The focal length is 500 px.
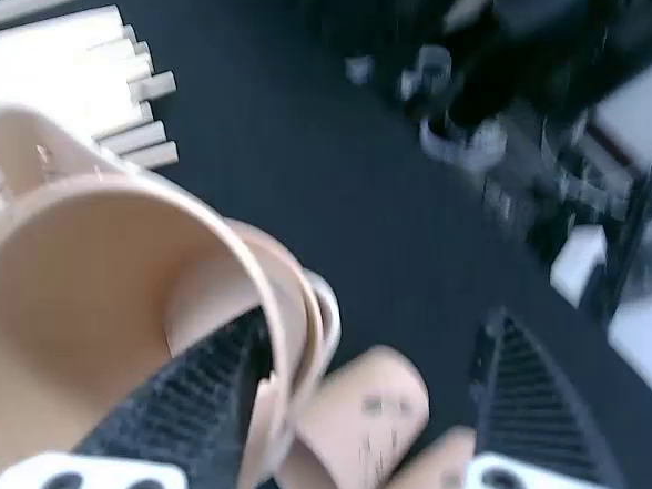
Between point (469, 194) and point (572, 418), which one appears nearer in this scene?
point (572, 418)

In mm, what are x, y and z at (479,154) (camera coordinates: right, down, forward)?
(390, -228, 1285)

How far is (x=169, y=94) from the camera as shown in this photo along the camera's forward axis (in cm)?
37.5

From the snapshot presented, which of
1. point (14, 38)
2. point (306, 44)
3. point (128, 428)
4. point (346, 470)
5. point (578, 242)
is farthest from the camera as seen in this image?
point (578, 242)

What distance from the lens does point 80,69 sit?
356 mm

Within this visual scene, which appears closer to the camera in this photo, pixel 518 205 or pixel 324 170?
pixel 324 170

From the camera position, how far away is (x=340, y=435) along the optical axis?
0.864 feet

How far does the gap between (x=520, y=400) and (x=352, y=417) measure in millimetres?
190

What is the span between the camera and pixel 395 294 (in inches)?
15.08

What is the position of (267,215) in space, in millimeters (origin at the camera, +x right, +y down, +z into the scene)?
(-43, -21, 369)

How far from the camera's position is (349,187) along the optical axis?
40.1cm

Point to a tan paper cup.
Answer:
(79,311)

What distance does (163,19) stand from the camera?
1.298ft

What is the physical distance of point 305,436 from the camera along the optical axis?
25.5 cm

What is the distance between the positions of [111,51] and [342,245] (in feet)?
0.735

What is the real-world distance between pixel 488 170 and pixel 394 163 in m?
0.938

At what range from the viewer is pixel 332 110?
1.383 feet

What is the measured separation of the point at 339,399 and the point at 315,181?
0.582 ft
